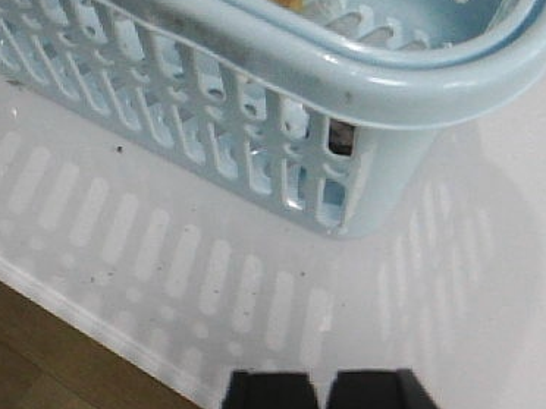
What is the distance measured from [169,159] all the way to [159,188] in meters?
0.017

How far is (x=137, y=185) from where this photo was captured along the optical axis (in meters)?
0.403

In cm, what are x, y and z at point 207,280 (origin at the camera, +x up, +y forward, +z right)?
(-4.0, 37.9, -3.4)

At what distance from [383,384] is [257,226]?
28.7cm

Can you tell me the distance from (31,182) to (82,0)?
13.1cm

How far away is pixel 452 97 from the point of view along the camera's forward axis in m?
0.213

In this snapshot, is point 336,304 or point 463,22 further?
point 463,22

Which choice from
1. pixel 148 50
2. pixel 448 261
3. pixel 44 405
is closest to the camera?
pixel 148 50

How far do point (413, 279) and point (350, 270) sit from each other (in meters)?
0.034

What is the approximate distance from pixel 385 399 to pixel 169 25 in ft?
0.530

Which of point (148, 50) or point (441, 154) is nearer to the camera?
point (148, 50)

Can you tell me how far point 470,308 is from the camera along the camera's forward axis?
0.375m

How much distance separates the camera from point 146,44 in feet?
0.960

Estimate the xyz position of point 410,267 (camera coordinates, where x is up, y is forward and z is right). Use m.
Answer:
(-0.034, 0.385, 0.074)

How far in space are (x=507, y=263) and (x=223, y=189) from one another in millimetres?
160

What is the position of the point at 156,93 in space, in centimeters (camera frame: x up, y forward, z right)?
(5.0, 33.2, -5.2)

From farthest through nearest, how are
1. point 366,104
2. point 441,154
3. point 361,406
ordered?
point 441,154 > point 366,104 > point 361,406

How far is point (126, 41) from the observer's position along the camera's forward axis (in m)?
0.313

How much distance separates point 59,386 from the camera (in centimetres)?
114.2

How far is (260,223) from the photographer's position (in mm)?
394

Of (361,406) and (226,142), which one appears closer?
(361,406)

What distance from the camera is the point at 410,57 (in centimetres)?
21.3

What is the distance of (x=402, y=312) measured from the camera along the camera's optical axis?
373mm
